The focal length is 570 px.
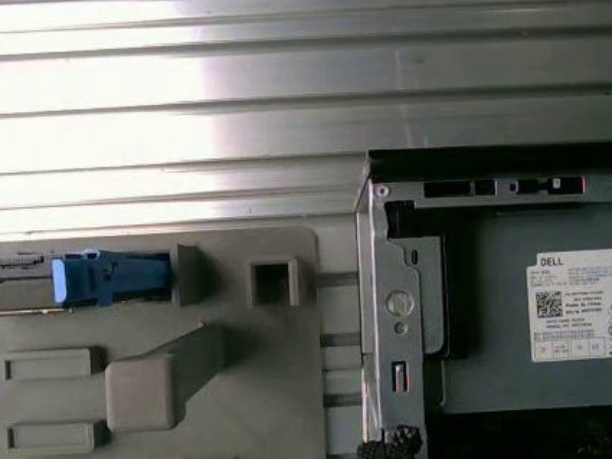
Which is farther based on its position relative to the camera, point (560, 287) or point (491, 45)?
point (491, 45)

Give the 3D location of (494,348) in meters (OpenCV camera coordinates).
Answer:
(0.073, 0.046, 0.213)

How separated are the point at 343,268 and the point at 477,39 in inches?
7.03

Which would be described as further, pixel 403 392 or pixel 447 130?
pixel 447 130

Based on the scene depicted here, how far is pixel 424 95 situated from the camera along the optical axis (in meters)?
0.378

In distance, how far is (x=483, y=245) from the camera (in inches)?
8.46

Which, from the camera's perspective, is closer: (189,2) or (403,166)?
(403,166)

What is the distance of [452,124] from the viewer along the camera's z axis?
0.376 metres

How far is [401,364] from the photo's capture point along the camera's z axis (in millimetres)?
203

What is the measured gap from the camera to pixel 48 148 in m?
0.392

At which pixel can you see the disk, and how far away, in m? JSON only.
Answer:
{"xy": [22, 281], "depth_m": 0.229}

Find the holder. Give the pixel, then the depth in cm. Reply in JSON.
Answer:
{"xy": [281, 367], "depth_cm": 36.9}

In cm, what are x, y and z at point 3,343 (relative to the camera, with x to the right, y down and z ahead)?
(-19.3, 7.3, 37.7)

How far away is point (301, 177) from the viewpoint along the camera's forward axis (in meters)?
0.380

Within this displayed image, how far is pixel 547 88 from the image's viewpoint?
0.373m

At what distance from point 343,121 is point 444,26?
0.094 meters

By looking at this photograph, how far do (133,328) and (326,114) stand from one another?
0.615 feet

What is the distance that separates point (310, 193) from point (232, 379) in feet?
0.429

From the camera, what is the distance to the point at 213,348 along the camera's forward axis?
1.146ft
